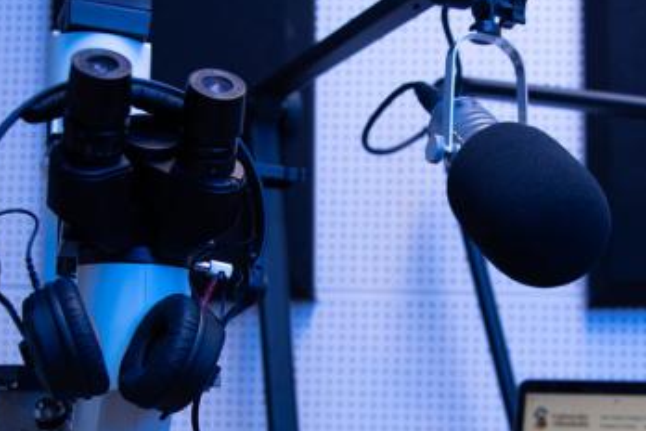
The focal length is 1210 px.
The black headphones near <60, 303> have a depth from the camera of 76 centimeters.
The distance from the microscope near <106, 366> to the black headphones near <60, 303> is 6 centimeters.
The picture puts the microscope at a depth of 81 centimeters.
